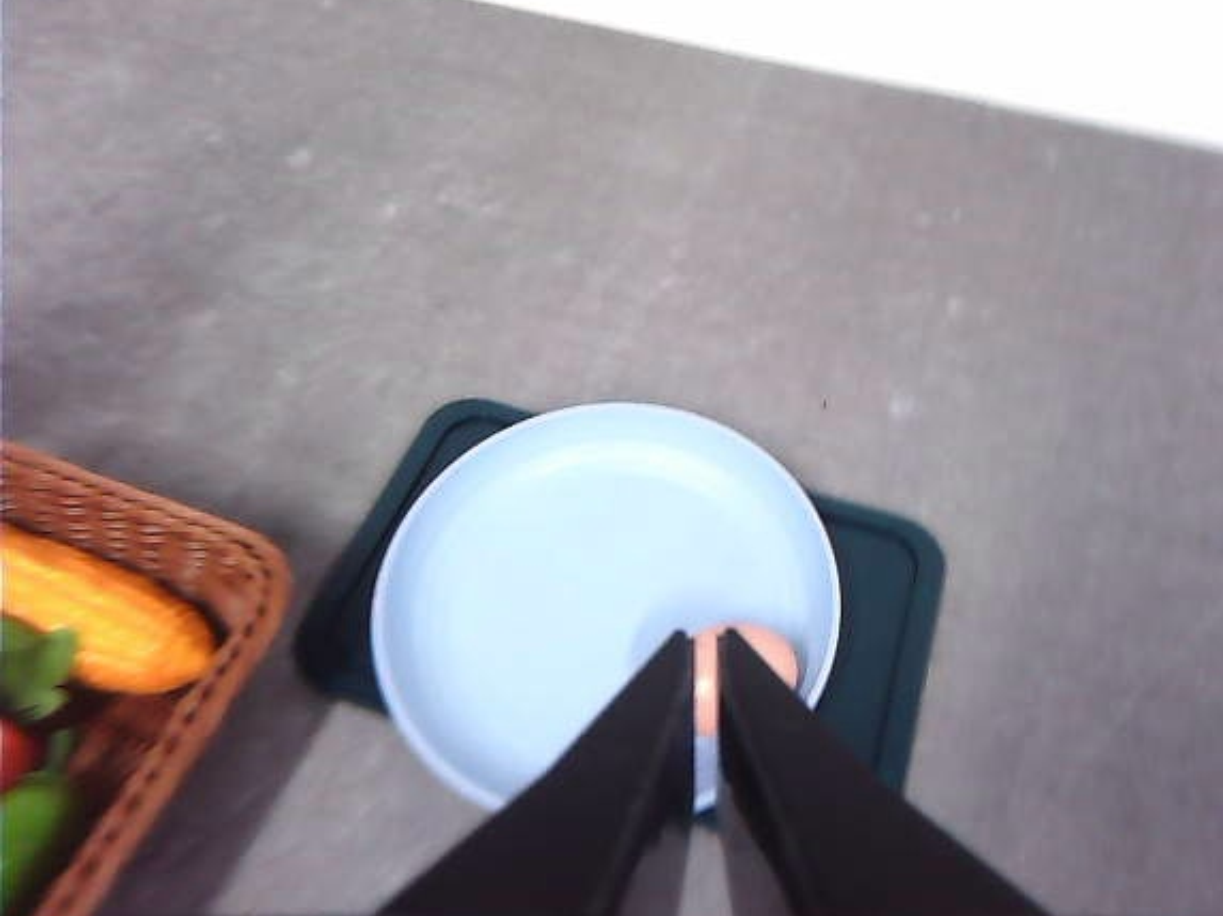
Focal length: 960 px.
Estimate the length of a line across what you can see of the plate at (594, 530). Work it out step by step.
Physical size ~ 19.7 cm
Edges: (377, 657), (816, 514)
Size in the image = sqrt((816 - 377)**2 + (657 - 514)**2) = 462 px
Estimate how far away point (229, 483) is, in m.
0.48
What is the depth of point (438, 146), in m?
0.63
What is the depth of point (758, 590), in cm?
44.1
